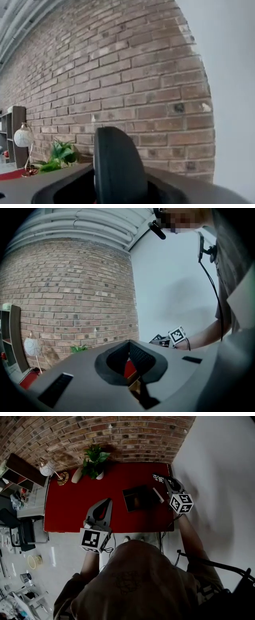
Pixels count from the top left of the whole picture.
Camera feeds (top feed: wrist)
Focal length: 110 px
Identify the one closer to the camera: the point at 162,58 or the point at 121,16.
the point at 162,58

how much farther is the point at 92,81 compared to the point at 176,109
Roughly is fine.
about 152 mm

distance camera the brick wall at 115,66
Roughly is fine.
about 540 mm

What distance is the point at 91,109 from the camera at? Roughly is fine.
about 560 mm

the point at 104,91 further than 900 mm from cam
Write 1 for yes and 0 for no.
0

